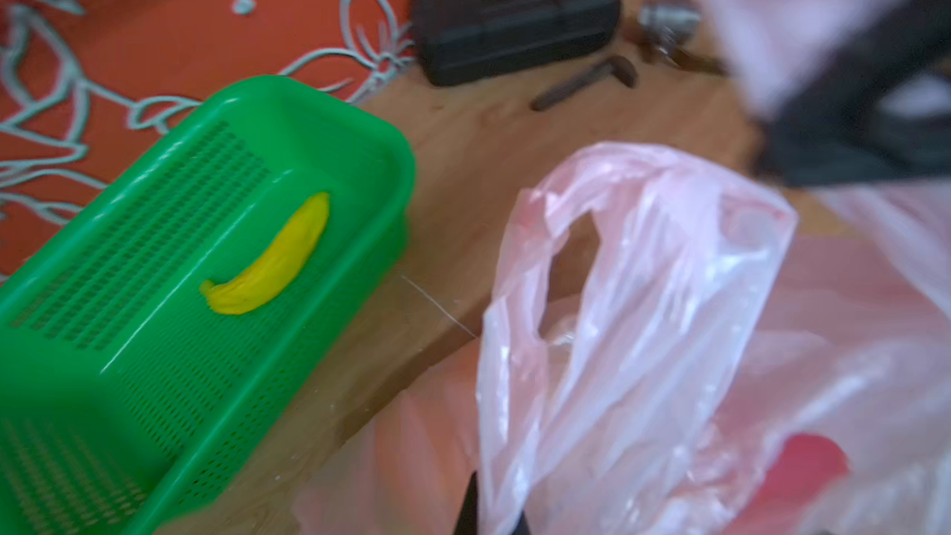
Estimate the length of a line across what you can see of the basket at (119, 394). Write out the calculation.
True span: about 25.0 cm
Edge pixels: (72, 222), (266, 430)
Span in pixels = sqrt((266 - 72)^2 + (430 - 222)^2) = 284 px
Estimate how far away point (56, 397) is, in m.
0.34
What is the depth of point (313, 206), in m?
0.40
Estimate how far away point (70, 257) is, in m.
0.33
